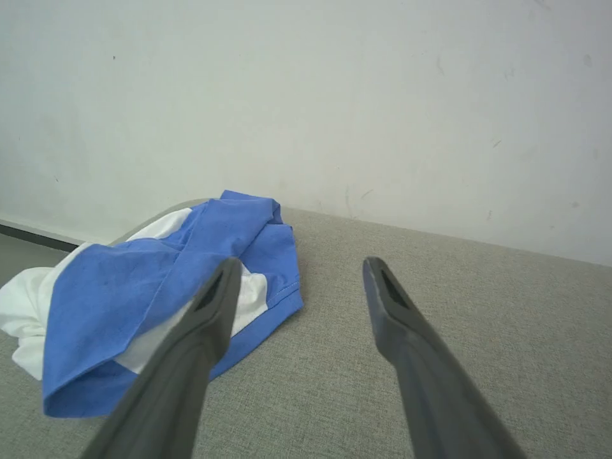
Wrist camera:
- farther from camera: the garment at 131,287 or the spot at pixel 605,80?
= spot at pixel 605,80
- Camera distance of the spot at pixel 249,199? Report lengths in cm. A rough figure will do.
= 37
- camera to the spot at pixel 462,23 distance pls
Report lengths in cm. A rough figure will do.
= 44
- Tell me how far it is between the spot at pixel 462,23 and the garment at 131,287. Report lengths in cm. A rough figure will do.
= 54
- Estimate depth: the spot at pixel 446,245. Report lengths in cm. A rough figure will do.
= 42
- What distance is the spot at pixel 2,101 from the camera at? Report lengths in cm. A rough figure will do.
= 83
